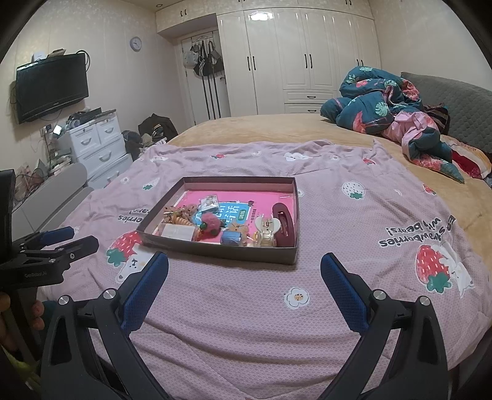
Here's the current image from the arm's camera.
Hey, how wide's the pink pompom @ (211, 222)?
(A) 36 mm
(B) 152 mm
(C) 74 mm
=> A
The pink pompom @ (211, 222) is how far from the shallow brown box @ (240, 184)?
(A) 290 mm
(B) 508 mm
(C) 888 mm
(D) 166 mm
=> D
Which would the camera see as farther away: the pink pompom @ (211, 222) or the shallow brown box @ (240, 184)?
(A) the shallow brown box
(B) the pink pompom
=> A
